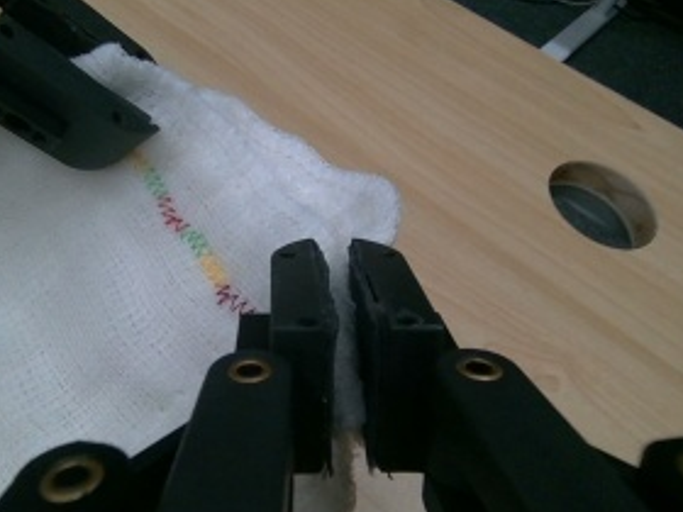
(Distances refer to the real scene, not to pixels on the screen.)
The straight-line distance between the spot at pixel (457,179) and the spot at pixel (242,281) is 147 millimeters.
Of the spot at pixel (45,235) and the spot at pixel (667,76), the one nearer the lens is the spot at pixel (45,235).
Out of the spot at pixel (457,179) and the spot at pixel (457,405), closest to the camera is the spot at pixel (457,405).
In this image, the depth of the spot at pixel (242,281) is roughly 113 millimeters.
